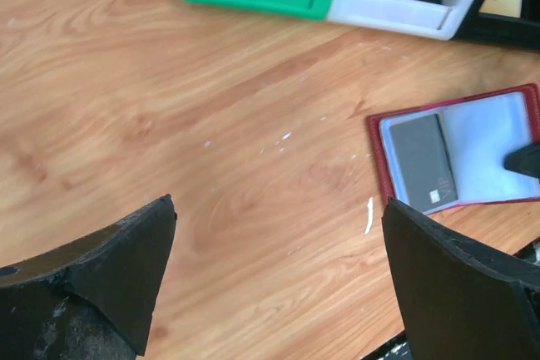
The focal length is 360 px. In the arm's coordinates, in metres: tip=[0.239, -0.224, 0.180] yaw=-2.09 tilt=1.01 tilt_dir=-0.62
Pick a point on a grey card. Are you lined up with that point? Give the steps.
Grey card: at (417, 135)
Going straight down, the gripper lands at: (247, 205)
Error right in the image ~ 0.155 m
Error up in the image ~ 0.068 m
Image right, in the arm's axes = (cos(yaw), sin(yaw)) = (cos(-2.09), sin(-2.09)) = (-0.496, -0.868)
Image up, in the arm's axes = (-sin(yaw), cos(yaw)) = (0.868, -0.496)
Move = error right * image right + error up * image up = 0.155 * (-0.496, -0.868) + 0.068 * (0.868, -0.496) = (-0.018, -0.168) m
Goal = tip + move = (0.239, -0.224) + (-0.018, -0.168) = (0.221, -0.392) m
Length of the move = sqrt((-0.018)**2 + (-0.168)**2) = 0.169 m
Lined up (within 0.02 m)? 0.169 >= 0.02, so no
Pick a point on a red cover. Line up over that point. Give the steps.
Red cover: at (529, 89)
Going straight down, the gripper lands at: (247, 205)
Error right in the image ~ 0.218 m
Error up in the image ~ 0.096 m
Image right, in the arm's axes = (cos(yaw), sin(yaw)) = (cos(-2.09), sin(-2.09)) = (-0.496, -0.868)
Image up, in the arm's axes = (-sin(yaw), cos(yaw)) = (0.868, -0.496)
Move = error right * image right + error up * image up = 0.218 * (-0.496, -0.868) + 0.096 * (0.868, -0.496) = (-0.025, -0.237) m
Goal = tip + move = (0.239, -0.224) + (-0.025, -0.237) = (0.214, -0.461) m
Length of the move = sqrt((-0.025)**2 + (-0.237)**2) = 0.238 m
Already lined up (within 0.02 m)? 0.238 >= 0.02, so no
